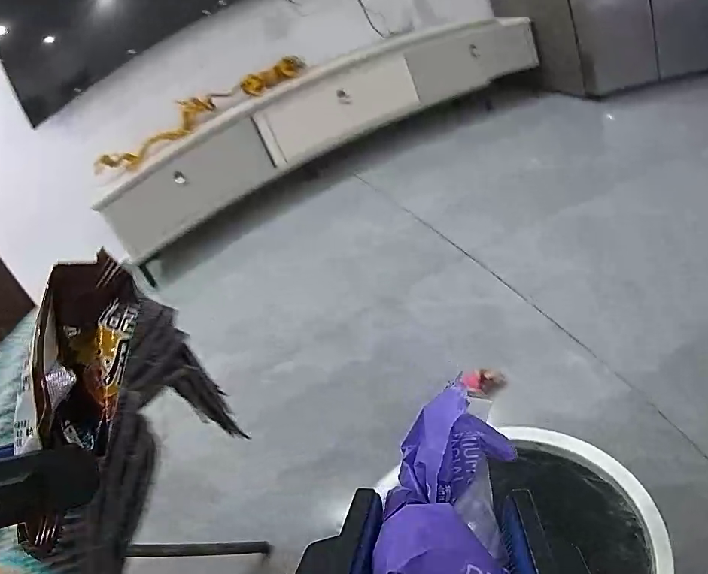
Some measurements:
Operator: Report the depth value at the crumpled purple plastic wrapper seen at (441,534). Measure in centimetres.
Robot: 8.0 centimetres.
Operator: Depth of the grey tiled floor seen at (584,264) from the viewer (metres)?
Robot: 0.851 metres.
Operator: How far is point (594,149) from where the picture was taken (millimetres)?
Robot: 1259 millimetres.
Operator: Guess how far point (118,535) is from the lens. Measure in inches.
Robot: 8.9 inches.
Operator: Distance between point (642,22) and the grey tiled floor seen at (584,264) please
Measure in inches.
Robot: 55.8 inches.
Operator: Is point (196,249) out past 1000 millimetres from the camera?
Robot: Yes.
